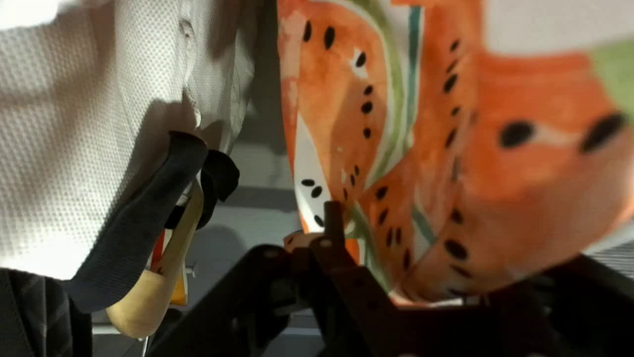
Of pixel (x=196, y=339) and pixel (x=553, y=296), which is a longer way from the camera?
1: pixel (x=553, y=296)
2: pixel (x=196, y=339)
1
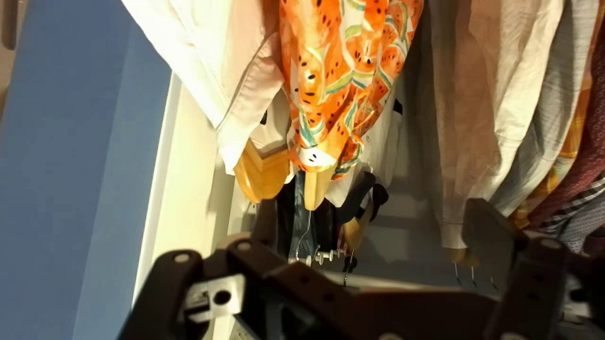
Of pixel (x=437, y=272) and pixel (x=297, y=305), which is a longer way from the camera?
1: pixel (x=437, y=272)
2: pixel (x=297, y=305)
1
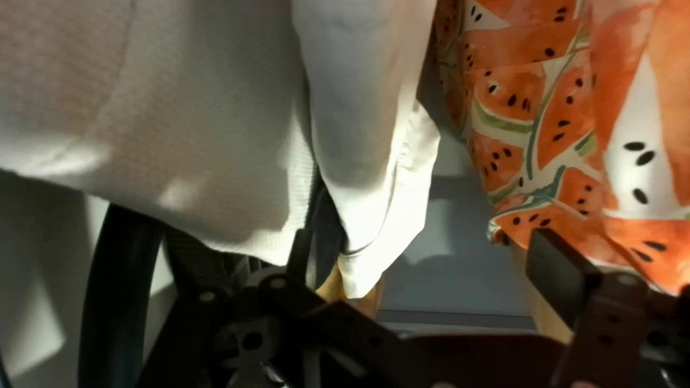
Of pixel (x=612, y=329) and the white shirt at (x=263, y=130), which is a longer way from the camera?
1: the white shirt at (x=263, y=130)
2: pixel (x=612, y=329)
1
